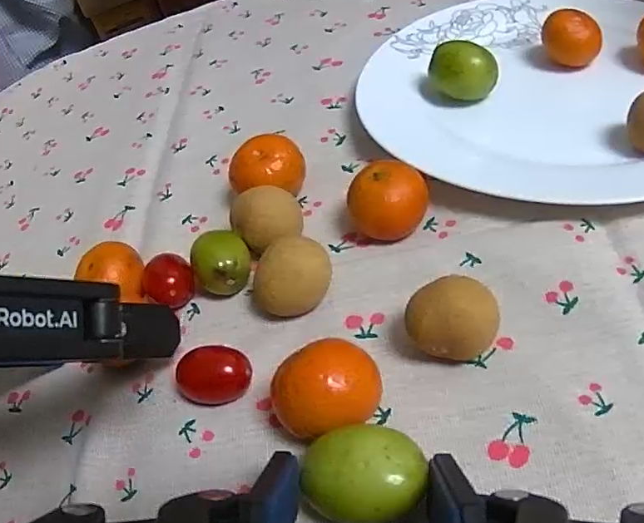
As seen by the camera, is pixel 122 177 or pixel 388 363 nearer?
pixel 388 363

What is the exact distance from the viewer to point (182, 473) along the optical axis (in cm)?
18.8

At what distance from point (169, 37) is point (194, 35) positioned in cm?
2.5

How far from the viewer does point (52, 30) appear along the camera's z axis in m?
0.660

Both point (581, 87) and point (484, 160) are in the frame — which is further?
point (581, 87)

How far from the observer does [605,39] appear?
0.301 m

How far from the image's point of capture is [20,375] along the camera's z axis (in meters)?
0.244

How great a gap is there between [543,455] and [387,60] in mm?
227

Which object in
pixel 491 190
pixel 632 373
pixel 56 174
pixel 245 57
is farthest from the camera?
pixel 245 57

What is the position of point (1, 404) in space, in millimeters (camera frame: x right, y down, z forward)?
(-139, 58, 235)

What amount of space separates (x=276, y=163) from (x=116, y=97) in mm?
209

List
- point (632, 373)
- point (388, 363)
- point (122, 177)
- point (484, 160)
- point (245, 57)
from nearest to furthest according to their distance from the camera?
point (632, 373) → point (388, 363) → point (484, 160) → point (122, 177) → point (245, 57)

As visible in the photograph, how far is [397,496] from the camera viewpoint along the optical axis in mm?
147

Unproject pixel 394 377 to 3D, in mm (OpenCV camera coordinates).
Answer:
(23, 37, 192)

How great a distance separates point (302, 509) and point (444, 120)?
18.6 centimetres

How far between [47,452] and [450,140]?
0.207 metres

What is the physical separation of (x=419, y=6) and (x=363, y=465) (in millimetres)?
328

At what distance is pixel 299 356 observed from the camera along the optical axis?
0.177 metres

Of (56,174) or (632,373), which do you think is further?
(56,174)

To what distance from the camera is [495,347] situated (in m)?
0.189

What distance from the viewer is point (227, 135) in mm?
326

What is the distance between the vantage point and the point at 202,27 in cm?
44.5

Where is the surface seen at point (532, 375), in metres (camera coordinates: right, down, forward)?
(0.064, 0.034, 0.178)
